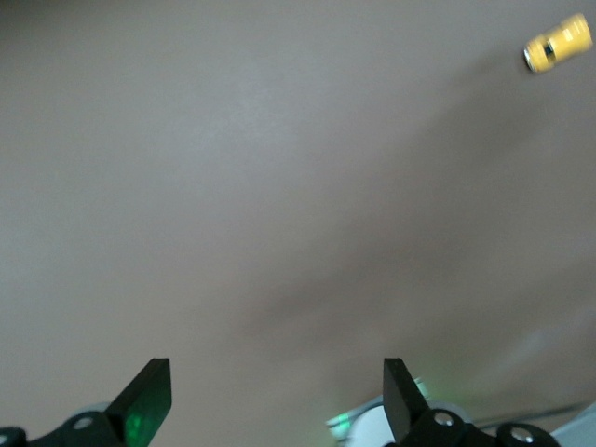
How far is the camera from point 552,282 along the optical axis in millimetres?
680

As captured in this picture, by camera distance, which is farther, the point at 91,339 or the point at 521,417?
the point at 521,417

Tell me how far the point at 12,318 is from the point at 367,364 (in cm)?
64.2

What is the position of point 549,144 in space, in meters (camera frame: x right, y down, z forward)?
(0.442, -0.147, 0.635)

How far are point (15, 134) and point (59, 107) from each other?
84 millimetres

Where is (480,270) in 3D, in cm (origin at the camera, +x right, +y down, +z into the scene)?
(33.4, 8.0, 66.6)

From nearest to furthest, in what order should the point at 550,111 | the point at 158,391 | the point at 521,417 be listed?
the point at 158,391
the point at 550,111
the point at 521,417

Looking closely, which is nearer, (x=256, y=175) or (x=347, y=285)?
(x=256, y=175)

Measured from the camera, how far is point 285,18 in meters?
0.572

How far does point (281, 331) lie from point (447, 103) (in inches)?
19.52

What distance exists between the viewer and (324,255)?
642mm

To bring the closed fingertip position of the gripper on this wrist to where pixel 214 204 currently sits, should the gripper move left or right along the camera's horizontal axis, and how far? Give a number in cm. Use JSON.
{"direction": "left", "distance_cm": 13.6}

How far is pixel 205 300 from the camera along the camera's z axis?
0.643m

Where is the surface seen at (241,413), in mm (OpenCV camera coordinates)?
(-113, 356, 685)

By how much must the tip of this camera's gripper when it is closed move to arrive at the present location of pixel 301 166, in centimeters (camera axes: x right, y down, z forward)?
(1.1, -16.6, 44.9)

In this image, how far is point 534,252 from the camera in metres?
0.667

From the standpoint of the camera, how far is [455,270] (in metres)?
0.663

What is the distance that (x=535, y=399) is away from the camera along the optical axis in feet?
2.362

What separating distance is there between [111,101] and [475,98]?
0.605 m

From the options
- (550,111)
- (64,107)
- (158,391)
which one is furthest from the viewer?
(550,111)

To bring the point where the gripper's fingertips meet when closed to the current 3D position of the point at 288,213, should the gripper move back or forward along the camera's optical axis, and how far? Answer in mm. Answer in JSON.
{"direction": "forward", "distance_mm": 462}

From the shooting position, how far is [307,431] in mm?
701

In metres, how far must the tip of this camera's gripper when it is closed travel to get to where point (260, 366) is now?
0.547

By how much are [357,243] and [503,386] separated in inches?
16.61

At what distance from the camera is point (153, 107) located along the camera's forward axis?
1.912 feet

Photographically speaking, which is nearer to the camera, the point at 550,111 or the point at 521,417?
the point at 550,111

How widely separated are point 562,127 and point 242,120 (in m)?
0.558
